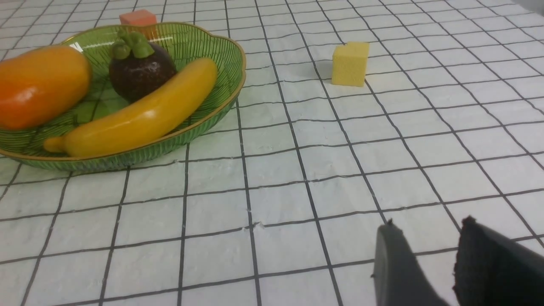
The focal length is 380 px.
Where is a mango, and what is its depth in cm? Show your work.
Location: (41, 85)
Opposite edges: (34, 50), (50, 119)
Span in pixels = √((50 − 34)² + (119 − 50)²) = 71 px
Actual span ≈ 7.0 cm
Depth = focal length × actual span ÷ span in pixels = 380 × 7.0 ÷ 71 = 37.5 cm
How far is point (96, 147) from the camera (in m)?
0.308
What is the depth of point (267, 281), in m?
0.240
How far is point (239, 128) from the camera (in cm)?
36.5
